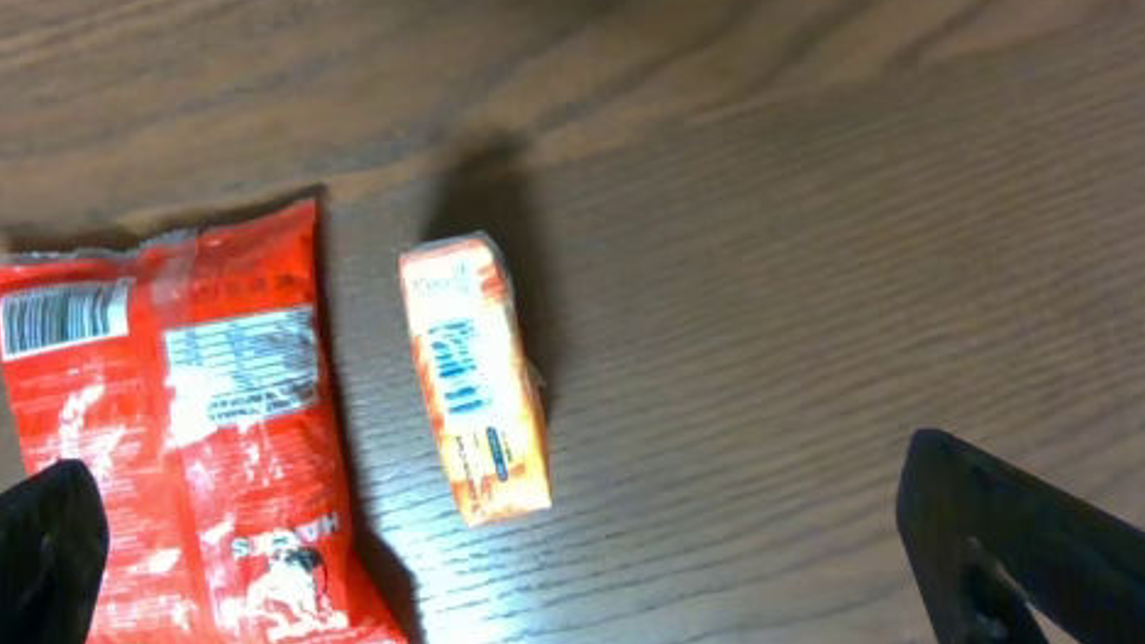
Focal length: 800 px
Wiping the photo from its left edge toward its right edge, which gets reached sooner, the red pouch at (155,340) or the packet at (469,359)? The red pouch
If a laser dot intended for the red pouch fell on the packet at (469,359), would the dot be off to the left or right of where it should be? Right
